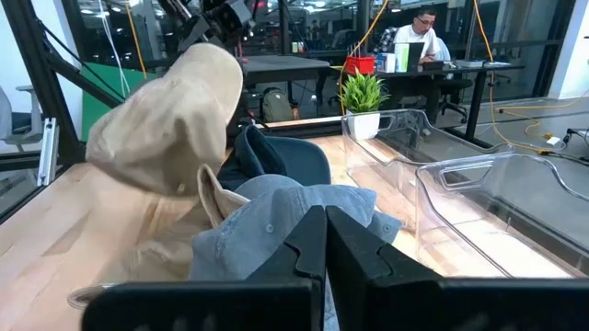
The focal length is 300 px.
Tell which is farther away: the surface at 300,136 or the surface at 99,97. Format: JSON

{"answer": "surface at 300,136"}

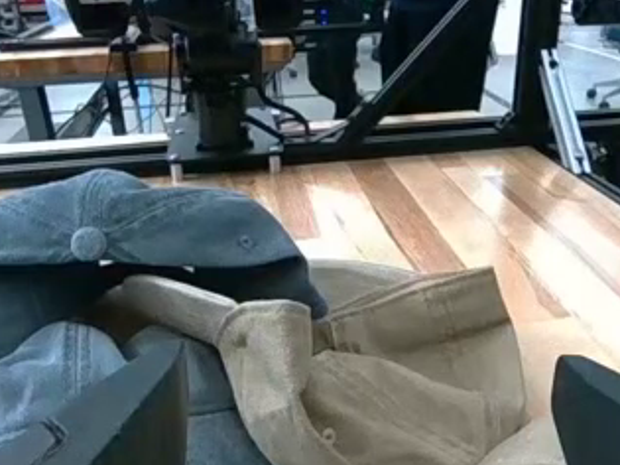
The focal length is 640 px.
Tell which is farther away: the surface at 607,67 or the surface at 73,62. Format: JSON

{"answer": "surface at 607,67"}

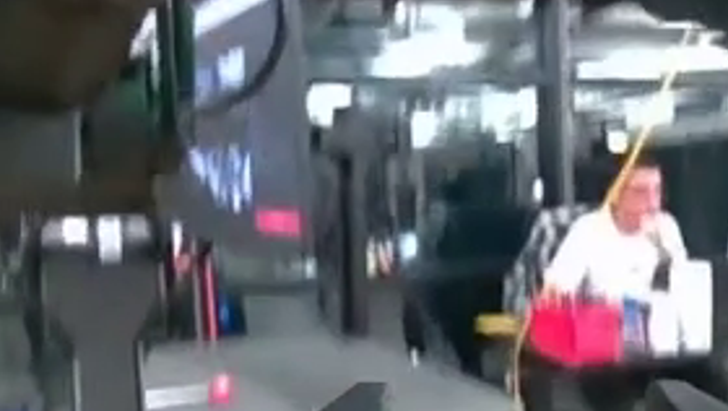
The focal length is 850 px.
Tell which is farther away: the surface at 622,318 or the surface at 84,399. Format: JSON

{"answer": "surface at 622,318"}

